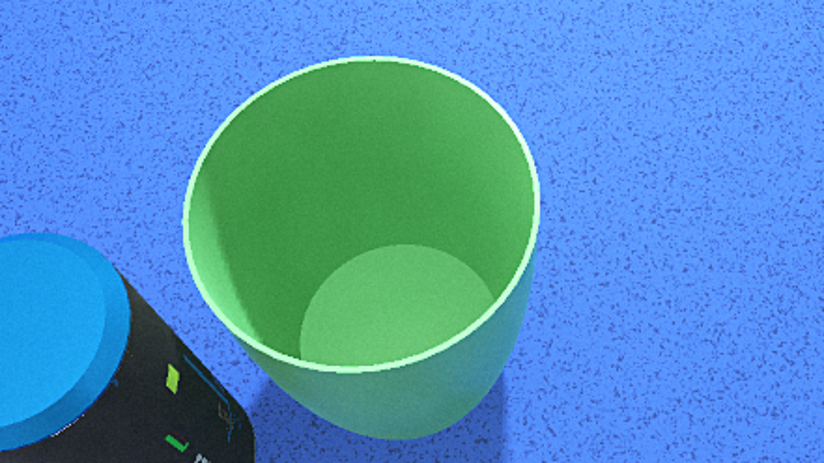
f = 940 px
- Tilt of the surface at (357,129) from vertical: 2°
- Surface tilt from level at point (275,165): 88°
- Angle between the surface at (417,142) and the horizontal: 87°
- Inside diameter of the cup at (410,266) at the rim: 9.2 cm
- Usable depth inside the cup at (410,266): 10.6 cm
